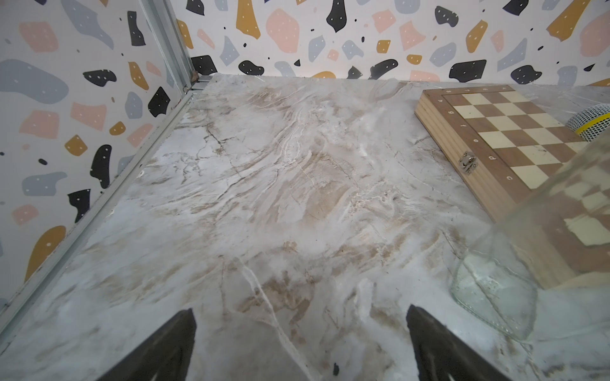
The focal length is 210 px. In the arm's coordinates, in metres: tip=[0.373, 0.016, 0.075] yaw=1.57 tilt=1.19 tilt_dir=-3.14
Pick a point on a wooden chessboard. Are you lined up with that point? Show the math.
Wooden chessboard: pixel (504, 138)
Where the gripper would land if lowered straight down: (303, 346)
Offset right in the image ~ 0.215 m
Offset up in the image ~ 0.168 m
Image right, in the arm's axes = (cos(yaw), sin(yaw)) = (cos(1.57), sin(1.57)) = (0.001, 1.000)
Image up, in the arm's axes = (-sin(yaw), cos(yaw)) = (-1.000, 0.001)
Move = offset right * image right + offset up * image up = 0.215 * (0.001, 1.000) + 0.168 * (-1.000, 0.001) = (-0.168, 0.215) m
New position = tip + move = (0.373, 0.016) + (-0.168, 0.215) = (0.205, 0.231) m
Distance to move = sqrt((-0.168)**2 + 0.215**2) = 0.273 m
Lined up (within 0.02 m)? 0.273 >= 0.02, so no
